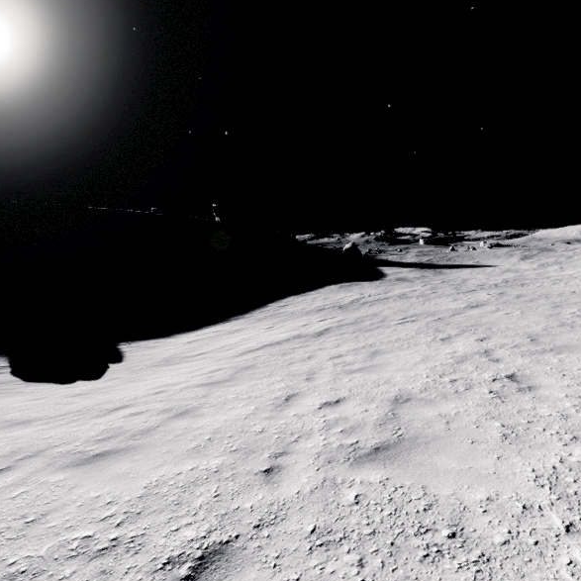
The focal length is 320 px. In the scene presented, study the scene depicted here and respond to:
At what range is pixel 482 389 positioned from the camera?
551 cm

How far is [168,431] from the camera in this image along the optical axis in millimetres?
5409

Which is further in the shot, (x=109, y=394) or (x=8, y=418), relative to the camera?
(x=109, y=394)

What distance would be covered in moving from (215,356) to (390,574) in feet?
40.7

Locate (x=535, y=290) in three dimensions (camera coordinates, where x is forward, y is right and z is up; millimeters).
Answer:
(17631, 13339, -84)

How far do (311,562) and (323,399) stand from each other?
3802mm

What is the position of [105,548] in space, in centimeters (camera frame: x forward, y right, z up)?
(274, -165, -231)

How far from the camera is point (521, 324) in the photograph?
34.2ft

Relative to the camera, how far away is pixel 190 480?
377cm

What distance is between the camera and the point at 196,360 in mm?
13655

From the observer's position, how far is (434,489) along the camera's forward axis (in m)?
3.10

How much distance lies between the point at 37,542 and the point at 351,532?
9.67ft

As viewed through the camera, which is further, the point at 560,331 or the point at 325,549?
the point at 560,331

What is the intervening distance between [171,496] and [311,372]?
17.6 ft

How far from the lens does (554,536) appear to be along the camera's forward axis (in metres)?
2.40

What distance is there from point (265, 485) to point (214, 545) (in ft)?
3.02

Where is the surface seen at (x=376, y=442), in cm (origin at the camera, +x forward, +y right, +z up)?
(414, 112, -201)

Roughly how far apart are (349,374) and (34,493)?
239 inches

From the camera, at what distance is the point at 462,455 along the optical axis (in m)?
3.61

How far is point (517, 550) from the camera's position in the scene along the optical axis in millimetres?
2316

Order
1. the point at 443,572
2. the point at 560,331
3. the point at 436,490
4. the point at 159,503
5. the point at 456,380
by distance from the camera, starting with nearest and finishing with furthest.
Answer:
the point at 443,572 → the point at 436,490 → the point at 159,503 → the point at 456,380 → the point at 560,331

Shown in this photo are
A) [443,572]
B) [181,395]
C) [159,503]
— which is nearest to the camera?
[443,572]

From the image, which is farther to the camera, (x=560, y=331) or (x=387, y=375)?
(x=560, y=331)
